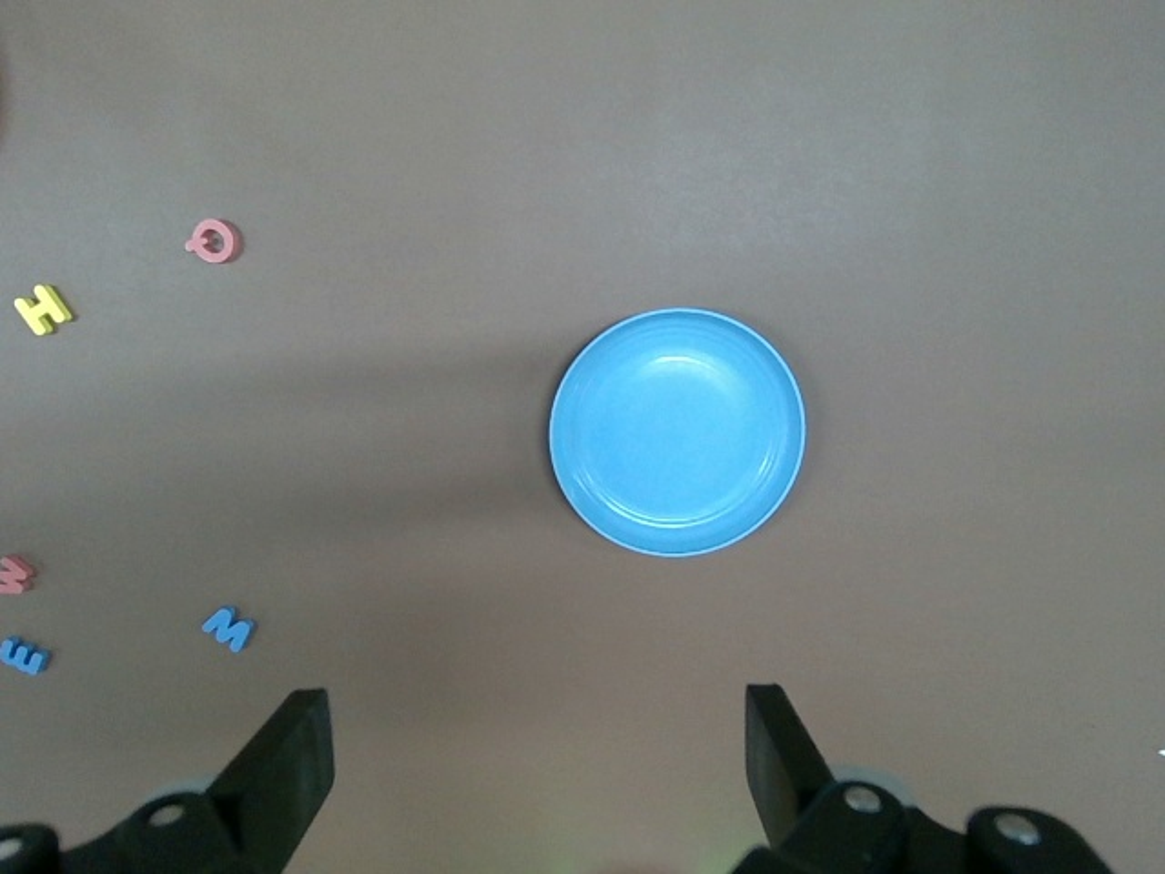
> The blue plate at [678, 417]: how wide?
Approx. 0.196 m.
